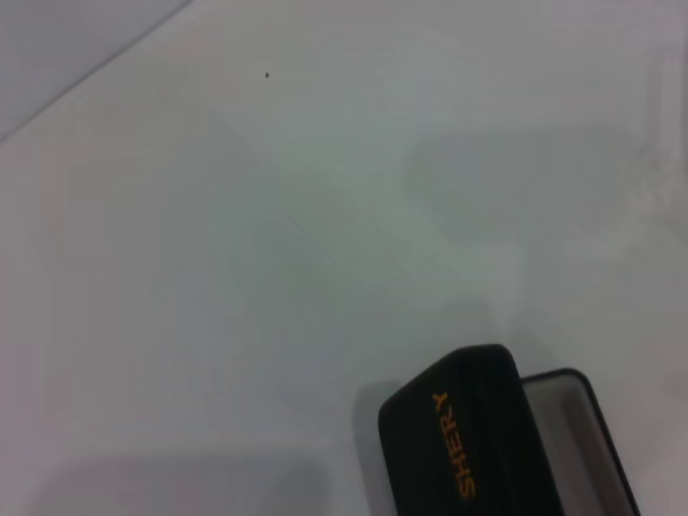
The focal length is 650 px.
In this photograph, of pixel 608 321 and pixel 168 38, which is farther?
pixel 168 38

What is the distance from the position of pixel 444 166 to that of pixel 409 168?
1.6 centimetres

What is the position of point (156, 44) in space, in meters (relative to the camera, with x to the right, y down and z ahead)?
(-0.092, -0.110, 0.337)

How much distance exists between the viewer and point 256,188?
296 millimetres

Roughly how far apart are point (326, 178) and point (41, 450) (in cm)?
16.0

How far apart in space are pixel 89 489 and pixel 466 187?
193 mm

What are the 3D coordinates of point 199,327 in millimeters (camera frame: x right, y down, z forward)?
(-56, 28, 269)

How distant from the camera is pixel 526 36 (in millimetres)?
314

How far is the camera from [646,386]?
248 mm

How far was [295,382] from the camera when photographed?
256 millimetres

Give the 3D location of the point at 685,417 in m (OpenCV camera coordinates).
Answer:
(0.128, 0.058, 0.242)

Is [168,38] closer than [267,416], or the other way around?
[267,416]

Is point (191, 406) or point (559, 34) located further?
point (559, 34)

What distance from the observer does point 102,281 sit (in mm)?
282

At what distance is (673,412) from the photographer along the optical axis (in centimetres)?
24.3

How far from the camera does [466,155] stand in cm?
29.3

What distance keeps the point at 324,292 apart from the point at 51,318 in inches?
4.52

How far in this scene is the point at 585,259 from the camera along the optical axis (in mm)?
269

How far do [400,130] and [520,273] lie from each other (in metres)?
0.09

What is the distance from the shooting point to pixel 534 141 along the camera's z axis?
29.2 centimetres

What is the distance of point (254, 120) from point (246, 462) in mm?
157
